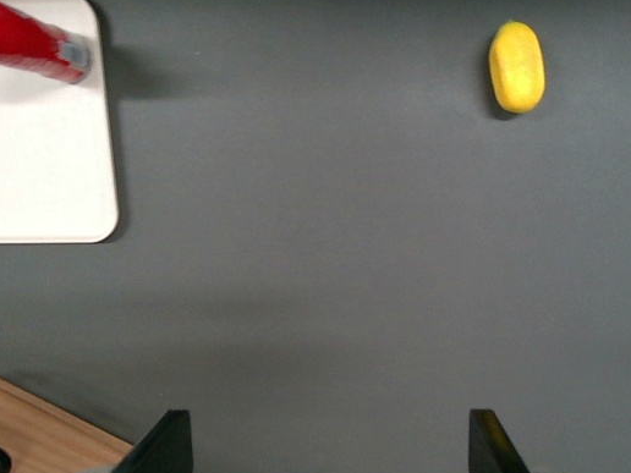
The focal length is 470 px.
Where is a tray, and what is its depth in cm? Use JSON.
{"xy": [34, 159], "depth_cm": 52.4}
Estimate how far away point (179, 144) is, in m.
0.520
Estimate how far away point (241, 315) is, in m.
0.556
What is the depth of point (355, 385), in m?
0.570
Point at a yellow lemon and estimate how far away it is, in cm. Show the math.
Location: (515, 51)
Opposite edges: (510, 21), (523, 111)
Size in pixels = √((523 − 510)² + (111 − 21)²) = 91 px
Actual size ≈ 8.9 cm
Distance = focal length × actual size / size in pixels = 470 × 8.9 / 91 = 46.0 cm
